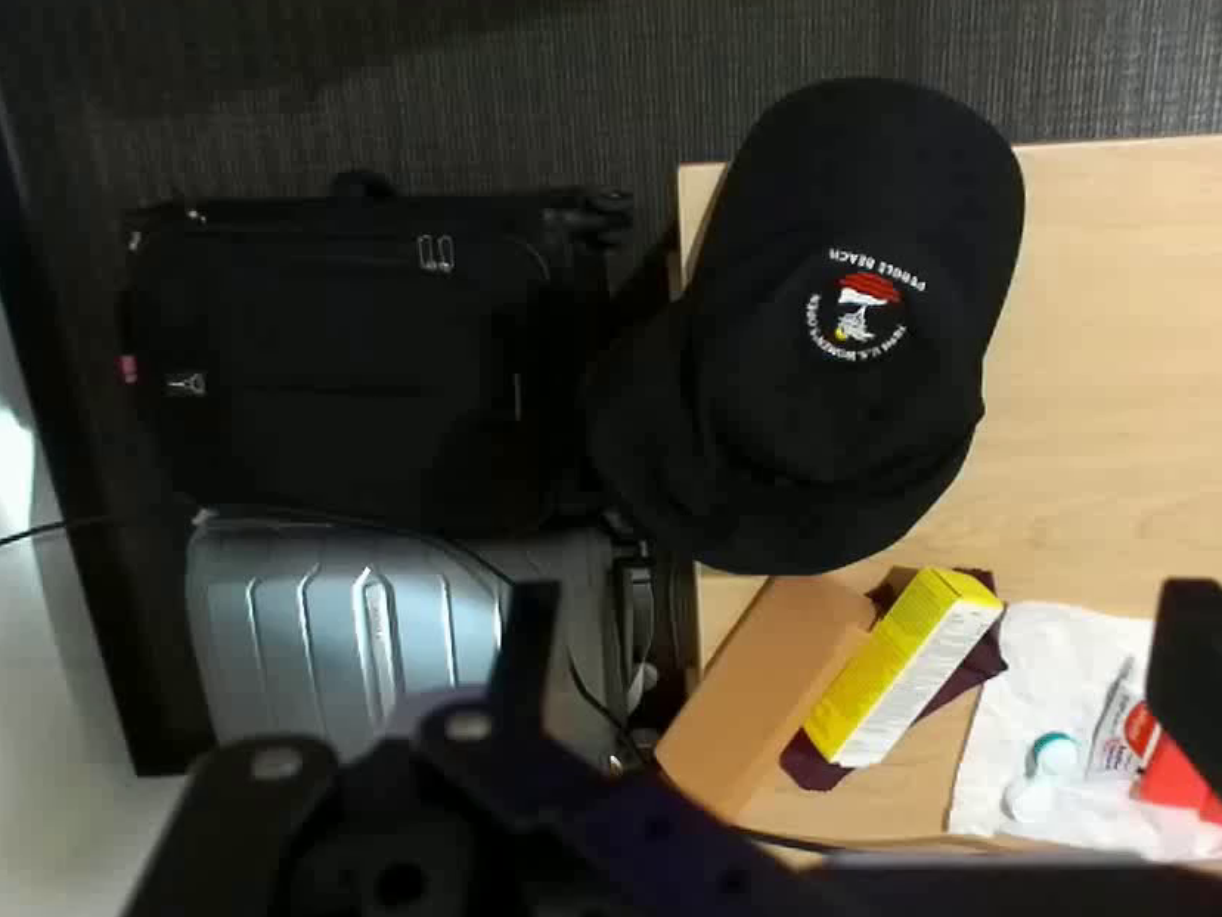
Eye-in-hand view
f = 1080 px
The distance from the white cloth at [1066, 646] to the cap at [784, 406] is 11.1 in.
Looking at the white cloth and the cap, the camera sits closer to the cap.
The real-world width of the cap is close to 6.7 in.
